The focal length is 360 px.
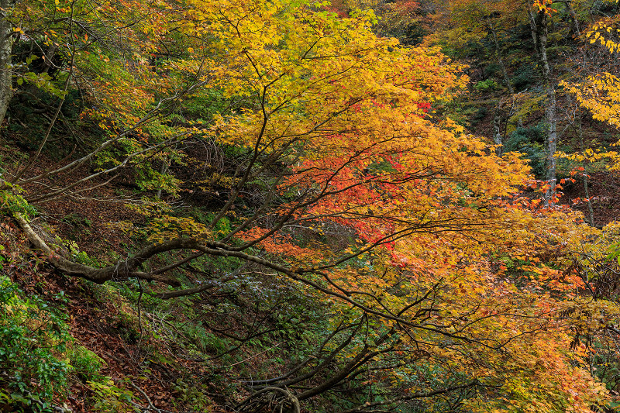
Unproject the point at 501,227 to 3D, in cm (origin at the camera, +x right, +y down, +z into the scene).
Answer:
(259, 28, 488)

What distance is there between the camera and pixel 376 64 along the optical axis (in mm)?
4766

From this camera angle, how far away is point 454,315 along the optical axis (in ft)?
19.7

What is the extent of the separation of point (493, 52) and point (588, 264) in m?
25.6

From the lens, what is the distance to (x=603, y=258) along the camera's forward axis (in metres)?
7.05

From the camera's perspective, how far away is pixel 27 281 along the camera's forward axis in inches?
199

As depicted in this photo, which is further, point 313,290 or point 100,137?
point 100,137

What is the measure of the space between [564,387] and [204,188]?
9965 mm

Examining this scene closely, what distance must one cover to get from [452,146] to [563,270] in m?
5.10

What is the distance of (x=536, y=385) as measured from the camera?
6.25m

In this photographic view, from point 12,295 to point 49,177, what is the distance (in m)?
8.46

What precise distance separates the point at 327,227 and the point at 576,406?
350 inches

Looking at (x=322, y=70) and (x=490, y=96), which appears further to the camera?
(x=490, y=96)

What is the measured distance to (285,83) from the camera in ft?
16.6

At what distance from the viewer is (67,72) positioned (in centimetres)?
578

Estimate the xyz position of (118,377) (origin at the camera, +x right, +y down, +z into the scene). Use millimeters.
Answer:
(-2725, 2434, 5141)

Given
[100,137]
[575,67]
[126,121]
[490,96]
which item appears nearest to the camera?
[126,121]

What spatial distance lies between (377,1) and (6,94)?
29.9 metres

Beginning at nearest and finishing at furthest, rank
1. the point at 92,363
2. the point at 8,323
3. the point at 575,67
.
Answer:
the point at 8,323, the point at 92,363, the point at 575,67

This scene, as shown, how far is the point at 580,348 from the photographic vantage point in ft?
23.7

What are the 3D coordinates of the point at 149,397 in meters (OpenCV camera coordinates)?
(-2.38, 2.85, 5.39)

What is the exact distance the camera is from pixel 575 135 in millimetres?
19078

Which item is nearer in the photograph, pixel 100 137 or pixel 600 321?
pixel 600 321
